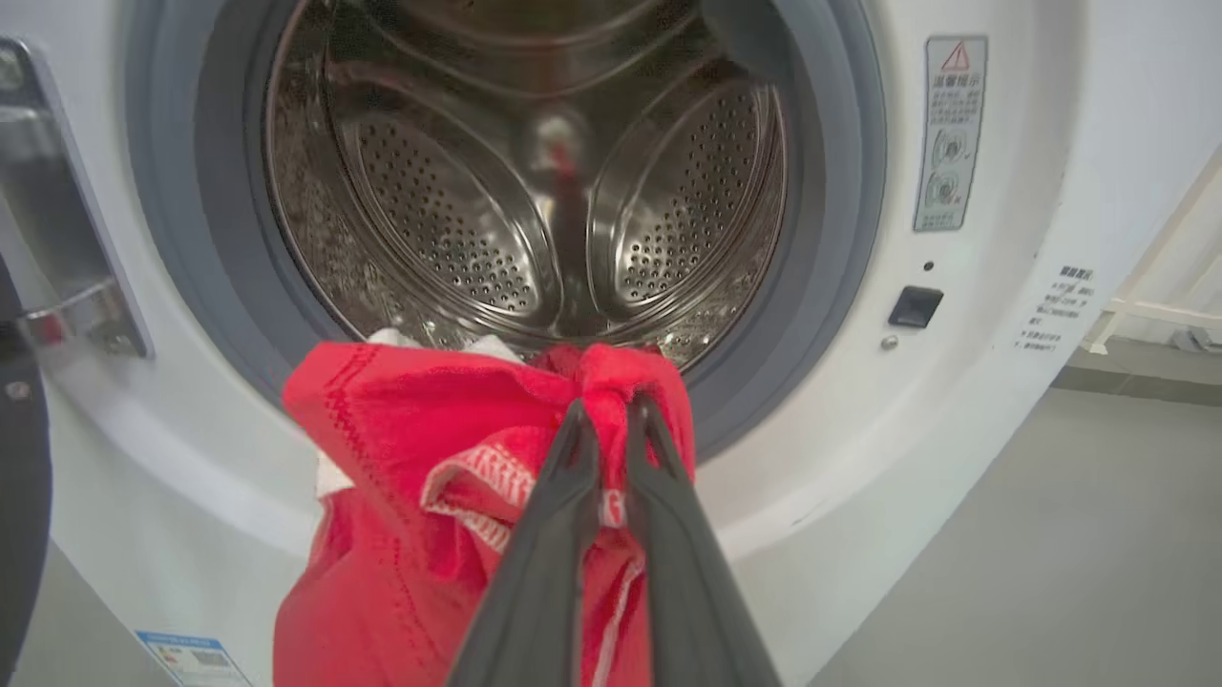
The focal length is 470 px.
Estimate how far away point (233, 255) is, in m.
0.218
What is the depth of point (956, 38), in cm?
17.6
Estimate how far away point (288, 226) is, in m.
0.276
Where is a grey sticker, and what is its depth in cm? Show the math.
Position in the image: (950, 134)
Edge pixels: (944, 231), (958, 36)
Apparent span = sqrt((958 - 944)^2 + (231 - 36)^2) = 196 px
Actual span ≈ 8.2 cm
Distance from the camera = focal length * actual span / apparent span = 470 * 8.2 / 196 = 19.7 cm
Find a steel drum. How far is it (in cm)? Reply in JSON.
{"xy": [536, 191], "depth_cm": 54.5}
